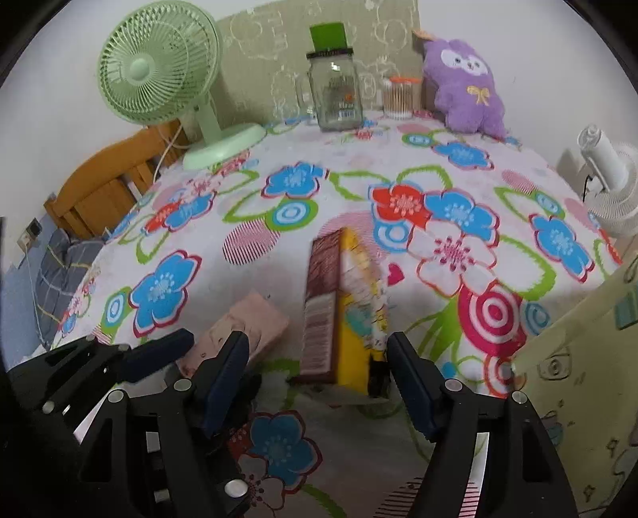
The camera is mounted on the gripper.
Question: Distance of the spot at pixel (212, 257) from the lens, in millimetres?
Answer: 201 mm.

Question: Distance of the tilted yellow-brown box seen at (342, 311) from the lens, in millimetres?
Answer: 88 mm.

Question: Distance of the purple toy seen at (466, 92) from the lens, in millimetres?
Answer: 252 mm.

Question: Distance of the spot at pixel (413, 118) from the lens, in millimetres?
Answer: 356 mm.

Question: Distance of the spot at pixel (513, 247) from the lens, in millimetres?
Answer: 149 mm.

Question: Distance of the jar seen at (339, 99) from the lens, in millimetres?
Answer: 297 mm.

